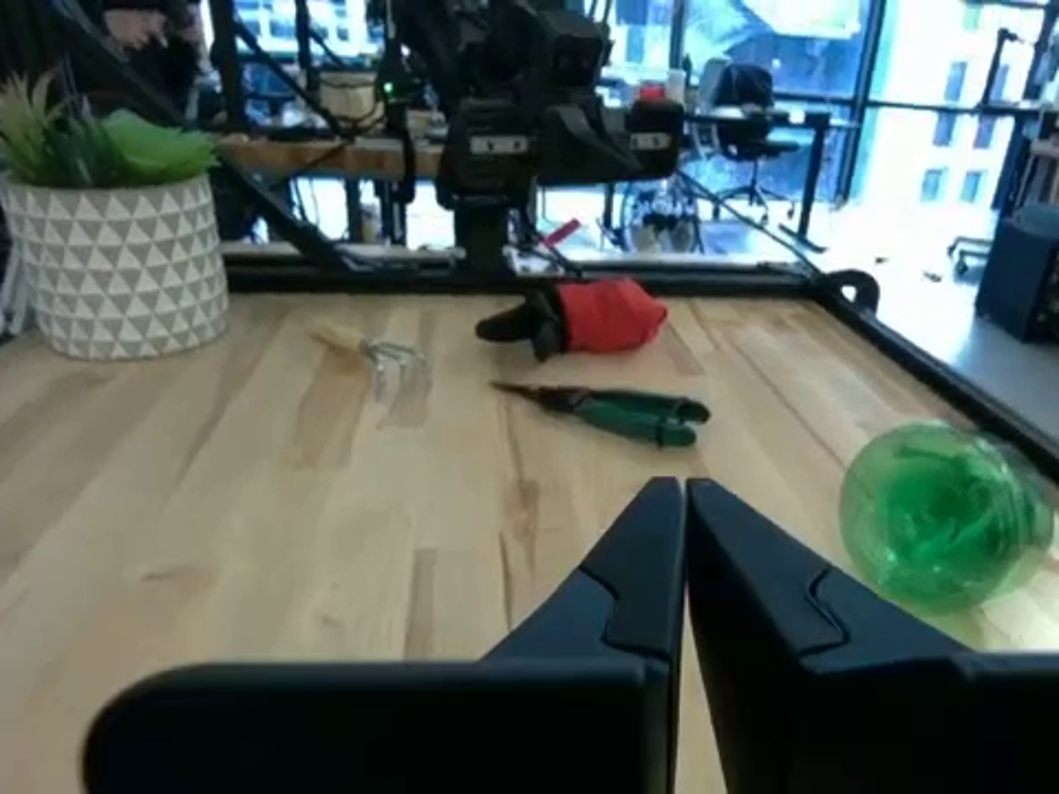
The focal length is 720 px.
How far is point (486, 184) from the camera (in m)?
0.518
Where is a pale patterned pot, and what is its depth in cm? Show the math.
Pixel: (113, 245)
Opposite edges: (112, 190), (112, 358)
Apparent size = 358 - 190 = 168 px
Physical size ≈ 12.2 cm
Distance = focal length × physical size / apparent size = 720 × 12.2 / 168 = 52.3 cm
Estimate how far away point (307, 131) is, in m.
1.661
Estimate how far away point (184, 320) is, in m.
0.548
